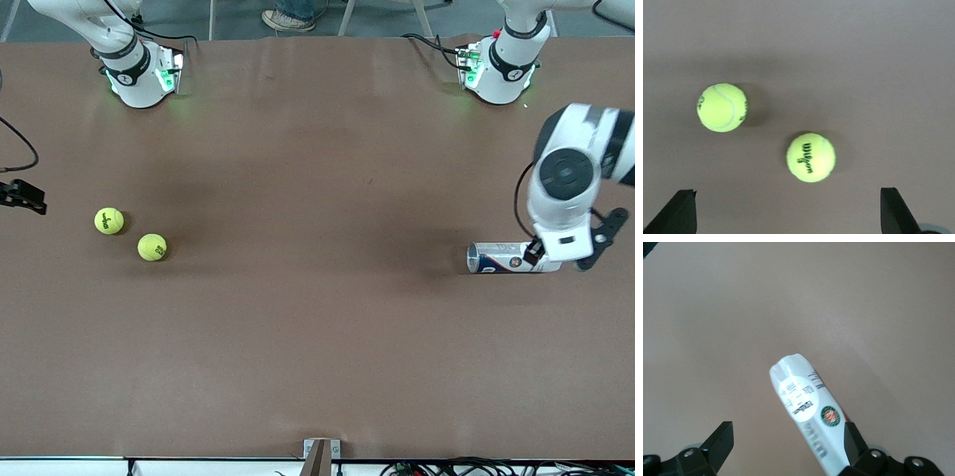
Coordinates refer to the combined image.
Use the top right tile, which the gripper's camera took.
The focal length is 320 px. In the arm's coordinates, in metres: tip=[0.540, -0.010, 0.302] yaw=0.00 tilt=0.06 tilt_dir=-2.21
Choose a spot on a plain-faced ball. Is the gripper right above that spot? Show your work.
Plain-faced ball: at (722, 107)
Spot straight below the gripper: (806, 87)
Error right in the picture ≈ -0.110 m
Error up in the picture ≈ -0.017 m
Picture right, in the arm's axes = (cos(yaw), sin(yaw)) = (cos(0.00), sin(0.00)) = (1.000, 0.000)
Picture up, in the arm's axes = (-sin(yaw), cos(yaw)) = (0.000, 1.000)
Move = error right × picture right + error up × picture up = -0.110 × (1.000, 0.000) + (-0.017) × (0.000, 1.000) = (-0.110, -0.017) m
Goal = tip + move = (0.540, -0.010) + (-0.110, -0.017) = (0.430, -0.027) m
Length of the move = √((-0.110)² + (-0.017)²) = 0.111 m
Lined up (within 0.02 m)? 0.111 ≥ 0.02, so no
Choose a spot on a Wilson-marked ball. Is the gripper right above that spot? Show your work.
Wilson-marked ball: at (811, 158)
Spot straight below the gripper: (806, 87)
Error right in the picture ≈ 0.007 m
Error up in the picture ≈ -0.089 m
Picture right, in the arm's axes = (cos(yaw), sin(yaw)) = (cos(0.00), sin(0.00)) = (1.000, 0.000)
Picture up, in the arm's axes = (-sin(yaw), cos(yaw)) = (0.000, 1.000)
Move = error right × picture right + error up × picture up = 0.007 × (1.000, 0.000) + (-0.089) × (0.000, 1.000) = (0.007, -0.089) m
Goal = tip + move = (0.540, -0.010) + (0.007, -0.089) = (0.547, -0.099) m
Length of the move = √(0.007² + (-0.089)²) = 0.089 m
Lined up (within 0.02 m)? 0.089 ≥ 0.02, so no
